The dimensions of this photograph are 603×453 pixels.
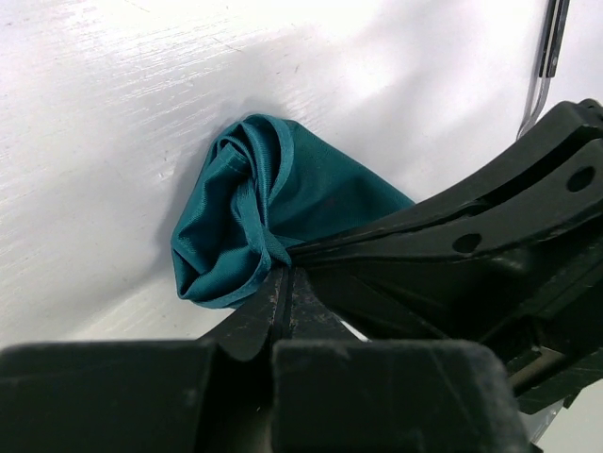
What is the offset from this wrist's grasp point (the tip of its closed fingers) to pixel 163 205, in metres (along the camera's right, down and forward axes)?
(-0.052, -0.027, 0.003)

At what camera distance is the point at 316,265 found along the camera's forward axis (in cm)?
14.2

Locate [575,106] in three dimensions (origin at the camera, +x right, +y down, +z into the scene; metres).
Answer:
(0.081, -0.037, 0.109)

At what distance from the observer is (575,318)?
107mm

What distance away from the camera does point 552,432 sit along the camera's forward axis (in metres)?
0.83

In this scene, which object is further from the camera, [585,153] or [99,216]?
[99,216]

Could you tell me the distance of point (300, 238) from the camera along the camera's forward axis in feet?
0.58

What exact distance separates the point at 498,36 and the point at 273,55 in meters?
0.18

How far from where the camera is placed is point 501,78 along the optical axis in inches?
10.71

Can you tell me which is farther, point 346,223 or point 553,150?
point 346,223

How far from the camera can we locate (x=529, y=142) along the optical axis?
0.12 meters

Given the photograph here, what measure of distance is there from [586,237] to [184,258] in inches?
5.25

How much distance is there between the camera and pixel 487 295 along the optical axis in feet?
0.40

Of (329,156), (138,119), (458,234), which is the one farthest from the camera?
(329,156)

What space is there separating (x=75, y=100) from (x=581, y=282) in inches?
6.49

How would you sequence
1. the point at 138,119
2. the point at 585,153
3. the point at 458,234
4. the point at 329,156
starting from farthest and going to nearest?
the point at 329,156 → the point at 138,119 → the point at 458,234 → the point at 585,153

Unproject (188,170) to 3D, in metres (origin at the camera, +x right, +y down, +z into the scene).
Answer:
(-0.048, -0.026, 0.154)

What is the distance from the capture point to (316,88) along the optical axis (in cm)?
17.8

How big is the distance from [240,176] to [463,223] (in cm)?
8.4

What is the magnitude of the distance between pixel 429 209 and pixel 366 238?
0.03 metres

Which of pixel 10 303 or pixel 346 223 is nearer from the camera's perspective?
pixel 10 303

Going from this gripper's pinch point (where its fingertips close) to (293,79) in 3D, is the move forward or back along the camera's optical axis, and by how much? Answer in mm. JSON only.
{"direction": "forward", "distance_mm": 20}

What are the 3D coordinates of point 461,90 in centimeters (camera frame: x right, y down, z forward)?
(10.6, -9.6, 24.8)

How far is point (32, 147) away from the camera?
0.393 feet

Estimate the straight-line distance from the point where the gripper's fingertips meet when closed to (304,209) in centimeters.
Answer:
3.5

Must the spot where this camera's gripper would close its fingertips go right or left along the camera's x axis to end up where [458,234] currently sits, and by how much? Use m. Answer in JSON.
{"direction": "right", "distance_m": 0.054}

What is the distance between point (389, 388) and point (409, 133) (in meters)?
0.22
